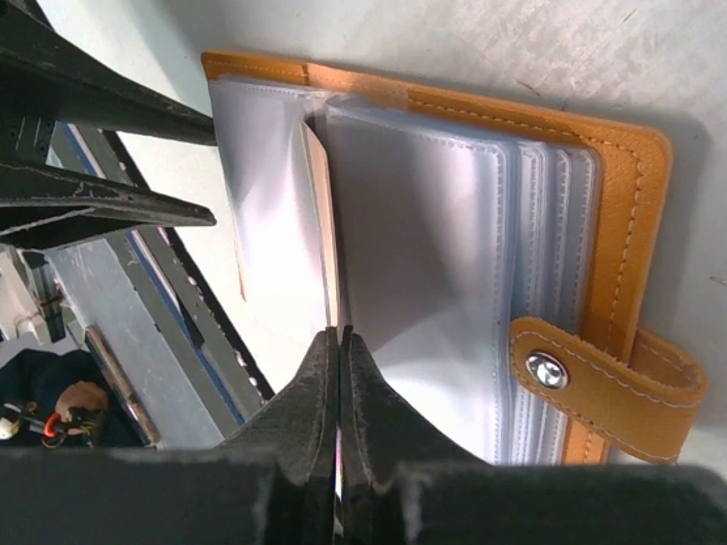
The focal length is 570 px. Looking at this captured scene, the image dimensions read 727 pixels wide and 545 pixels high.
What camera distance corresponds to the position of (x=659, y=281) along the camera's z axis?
0.109m

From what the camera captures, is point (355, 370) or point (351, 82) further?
point (351, 82)

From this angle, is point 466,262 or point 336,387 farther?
point 466,262

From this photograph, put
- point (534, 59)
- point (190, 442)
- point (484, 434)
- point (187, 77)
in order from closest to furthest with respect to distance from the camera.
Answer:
point (534, 59) < point (484, 434) < point (187, 77) < point (190, 442)

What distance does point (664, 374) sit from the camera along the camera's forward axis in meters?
0.113

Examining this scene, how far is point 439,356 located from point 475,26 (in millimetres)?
80

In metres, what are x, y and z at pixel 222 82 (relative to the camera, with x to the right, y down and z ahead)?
(-0.046, -0.061, 0.181)

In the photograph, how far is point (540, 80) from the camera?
11.0cm

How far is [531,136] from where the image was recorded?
0.376 ft

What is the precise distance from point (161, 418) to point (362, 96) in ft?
1.737

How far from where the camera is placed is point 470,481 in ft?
0.105

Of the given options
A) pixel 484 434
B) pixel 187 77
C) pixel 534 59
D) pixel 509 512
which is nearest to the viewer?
pixel 509 512

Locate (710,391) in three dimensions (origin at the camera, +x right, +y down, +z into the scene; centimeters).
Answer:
(6.7, 2.3, 11.0)

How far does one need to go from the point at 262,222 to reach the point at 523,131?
11.0 centimetres

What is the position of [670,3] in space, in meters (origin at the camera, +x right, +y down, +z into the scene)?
(0.047, -0.041, 0.088)

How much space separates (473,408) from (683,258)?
0.217 feet

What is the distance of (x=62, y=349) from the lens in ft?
3.551

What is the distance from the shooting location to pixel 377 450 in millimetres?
74

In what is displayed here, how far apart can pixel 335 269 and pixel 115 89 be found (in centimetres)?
9.3

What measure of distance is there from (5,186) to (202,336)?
0.196 metres

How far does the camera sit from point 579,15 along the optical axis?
0.099 meters

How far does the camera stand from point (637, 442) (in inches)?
4.37

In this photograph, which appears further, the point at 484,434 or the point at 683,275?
the point at 484,434
